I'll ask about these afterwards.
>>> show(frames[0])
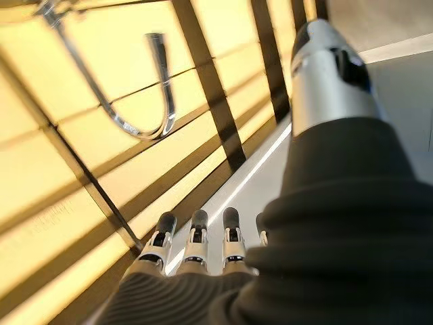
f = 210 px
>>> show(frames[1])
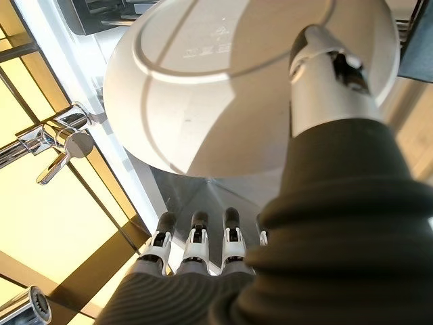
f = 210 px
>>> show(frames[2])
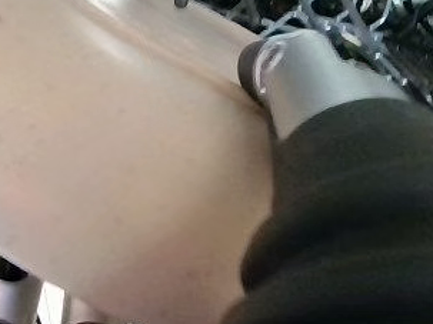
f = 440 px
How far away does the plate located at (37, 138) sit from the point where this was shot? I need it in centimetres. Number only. 7.7
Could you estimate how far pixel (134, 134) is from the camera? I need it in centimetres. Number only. 8.1
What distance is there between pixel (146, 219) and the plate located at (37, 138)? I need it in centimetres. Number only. 2.6
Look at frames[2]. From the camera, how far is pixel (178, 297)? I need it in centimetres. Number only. 8.7
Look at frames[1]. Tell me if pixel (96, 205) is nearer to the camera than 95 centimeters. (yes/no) yes
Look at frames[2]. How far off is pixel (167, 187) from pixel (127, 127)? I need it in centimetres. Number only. 1.4
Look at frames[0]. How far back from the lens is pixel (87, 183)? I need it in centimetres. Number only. 52.0
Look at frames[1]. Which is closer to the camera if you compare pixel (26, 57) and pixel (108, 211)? pixel (26, 57)
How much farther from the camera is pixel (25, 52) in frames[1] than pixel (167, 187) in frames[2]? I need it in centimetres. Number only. 21.3
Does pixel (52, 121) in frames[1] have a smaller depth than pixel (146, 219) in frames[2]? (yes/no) no
